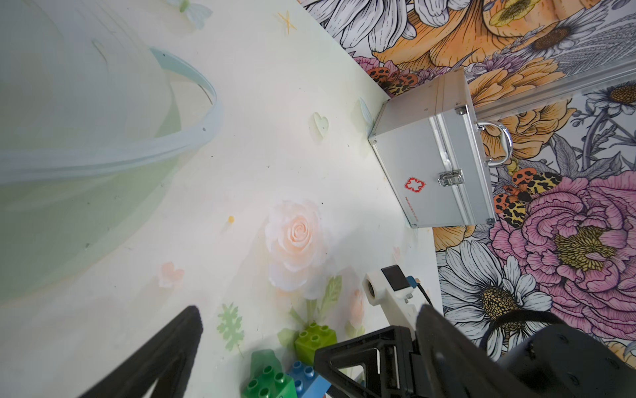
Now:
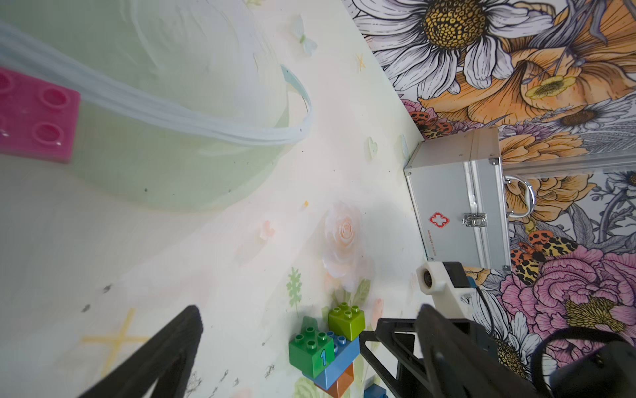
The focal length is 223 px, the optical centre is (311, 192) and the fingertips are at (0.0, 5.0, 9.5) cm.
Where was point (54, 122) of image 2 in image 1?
out of view
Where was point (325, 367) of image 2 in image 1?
out of view
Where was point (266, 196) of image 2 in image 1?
[159, 232]
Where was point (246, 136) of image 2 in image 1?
[103, 161]
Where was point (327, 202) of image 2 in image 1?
[264, 208]
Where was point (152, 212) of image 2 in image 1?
out of view
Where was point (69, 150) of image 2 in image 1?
out of view
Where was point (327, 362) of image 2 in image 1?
out of view
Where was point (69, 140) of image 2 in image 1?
out of view
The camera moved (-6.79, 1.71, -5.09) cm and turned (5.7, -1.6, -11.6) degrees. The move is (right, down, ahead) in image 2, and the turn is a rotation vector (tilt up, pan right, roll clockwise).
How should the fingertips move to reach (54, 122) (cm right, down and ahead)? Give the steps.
Match in image 1: out of view, so can't triangulate
Estimated depth ≈ 10.4 cm
Right of the camera ≈ -12.0 cm
Down from the camera ≈ -3.1 cm
From the fingertips = (right, down, depth) − fingertips = (-12.0, -3.1, 10.4) − (0.0, 5.0, 9.5) = (-12.0, -8.1, 0.9) cm
Would the fingertips close on that exact spot? no
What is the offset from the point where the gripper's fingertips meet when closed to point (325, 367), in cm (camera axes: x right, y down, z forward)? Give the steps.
Match in image 1: out of view, so can't triangulate
Estimated depth ≈ 21.1 cm
Right of the camera ≈ 1.3 cm
Down from the camera ≈ 15.5 cm
From the fingertips = (right, down, depth) − fingertips = (1.3, 15.5, 21.1) − (0.0, 5.0, 9.5) = (1.3, 10.5, 11.6) cm
Would the fingertips close on that exact spot? no
